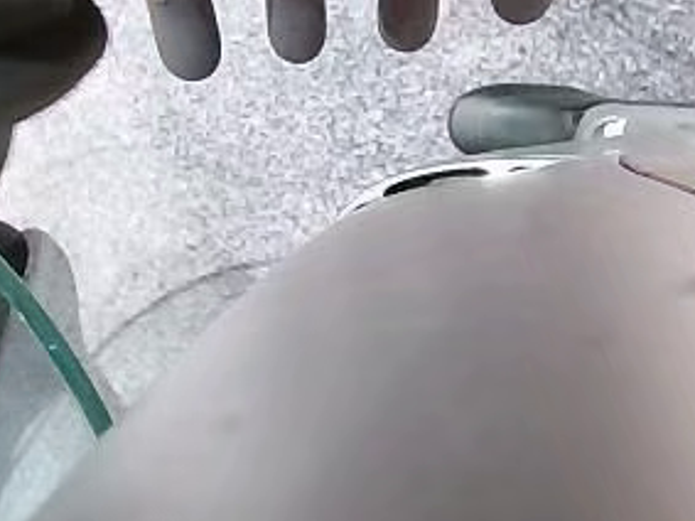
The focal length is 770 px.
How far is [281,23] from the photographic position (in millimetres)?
163

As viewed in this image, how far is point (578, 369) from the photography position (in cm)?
11.3

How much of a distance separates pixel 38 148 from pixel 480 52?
0.448 metres

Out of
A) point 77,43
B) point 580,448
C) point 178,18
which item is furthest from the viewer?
point 178,18

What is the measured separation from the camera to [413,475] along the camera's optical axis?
9.6 cm

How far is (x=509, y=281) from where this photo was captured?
135mm

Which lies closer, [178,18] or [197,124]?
[178,18]

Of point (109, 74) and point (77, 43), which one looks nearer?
point (77, 43)

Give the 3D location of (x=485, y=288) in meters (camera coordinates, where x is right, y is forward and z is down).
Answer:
(0.023, 0.132, 0.005)

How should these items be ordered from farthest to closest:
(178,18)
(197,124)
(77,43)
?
(197,124) → (178,18) → (77,43)

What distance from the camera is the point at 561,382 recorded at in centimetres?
11.1

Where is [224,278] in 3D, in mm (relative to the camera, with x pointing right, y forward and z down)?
(-117, 739, 18)

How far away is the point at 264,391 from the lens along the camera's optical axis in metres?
0.109

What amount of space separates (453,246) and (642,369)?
0.043m

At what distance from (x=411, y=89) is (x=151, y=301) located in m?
0.333

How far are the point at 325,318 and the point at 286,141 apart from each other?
1.905 feet

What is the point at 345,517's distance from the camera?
91mm

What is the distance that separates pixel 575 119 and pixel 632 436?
501 mm

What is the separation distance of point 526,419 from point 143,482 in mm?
50

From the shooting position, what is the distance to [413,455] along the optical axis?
3.89 inches

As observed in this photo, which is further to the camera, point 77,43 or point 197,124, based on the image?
point 197,124

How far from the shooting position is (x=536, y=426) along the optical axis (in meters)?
0.104

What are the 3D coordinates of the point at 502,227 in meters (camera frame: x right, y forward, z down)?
(0.031, 0.153, -0.006)
